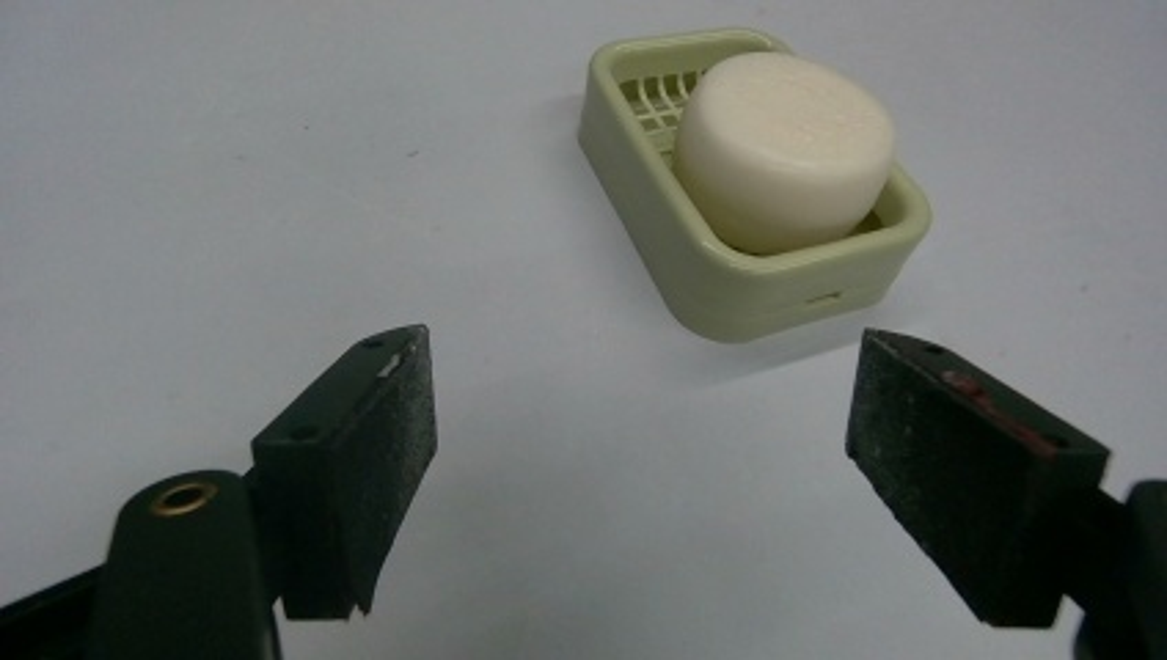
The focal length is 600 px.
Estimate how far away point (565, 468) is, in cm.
16.6
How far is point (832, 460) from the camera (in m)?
0.17
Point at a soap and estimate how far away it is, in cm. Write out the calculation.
Position in the image: (783, 152)
Edge pixels: (684, 110), (874, 204)
Apparent size = √((874 - 684)² + (204 - 110)²) = 212 px
Actual size ≈ 6.4 cm
Distance from the camera = focal length × actual size / apparent size = 600 × 6.4 / 212 = 18.1 cm
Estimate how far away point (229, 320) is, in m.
0.18
